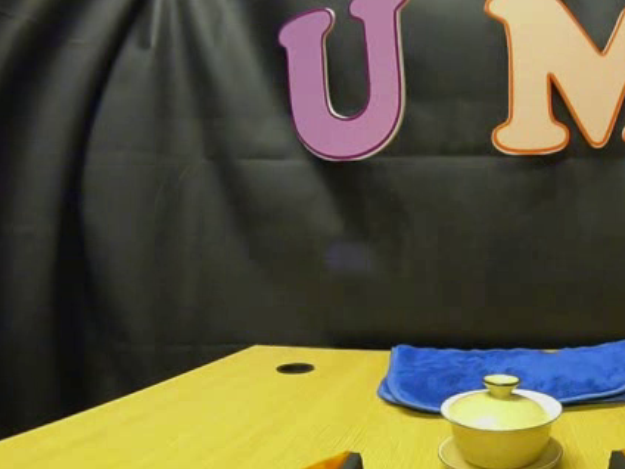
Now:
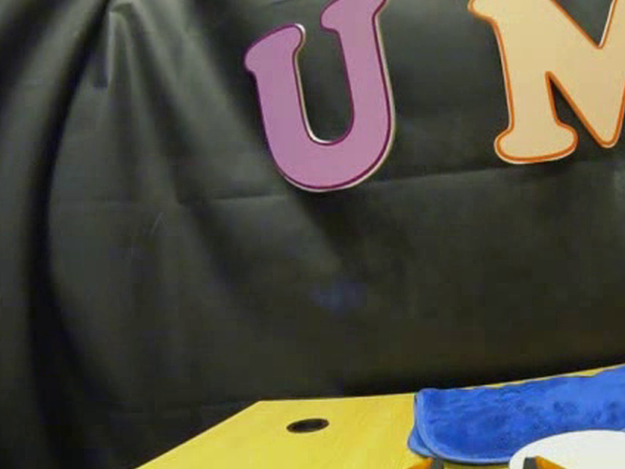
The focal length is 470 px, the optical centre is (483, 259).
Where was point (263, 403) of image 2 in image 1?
[258, 347]
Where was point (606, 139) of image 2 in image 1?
[596, 140]
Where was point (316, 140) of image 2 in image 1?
[334, 115]
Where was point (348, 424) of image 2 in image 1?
[330, 370]
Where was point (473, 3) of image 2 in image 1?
[490, 3]
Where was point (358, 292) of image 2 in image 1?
[356, 256]
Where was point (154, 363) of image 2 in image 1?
[164, 304]
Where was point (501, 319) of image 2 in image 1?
[481, 293]
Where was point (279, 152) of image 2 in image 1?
[301, 122]
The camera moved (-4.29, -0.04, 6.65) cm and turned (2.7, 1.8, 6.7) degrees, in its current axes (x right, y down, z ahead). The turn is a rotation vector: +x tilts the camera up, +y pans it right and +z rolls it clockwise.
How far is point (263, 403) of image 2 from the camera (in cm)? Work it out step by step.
Same point in image 1: (258, 347)
Lens distortion: too large to triangulate
Estimated depth: about 65.3 cm
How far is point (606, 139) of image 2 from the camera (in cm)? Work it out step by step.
Same point in image 1: (596, 140)
Lens distortion: too large to triangulate
Estimated depth: about 63.3 cm
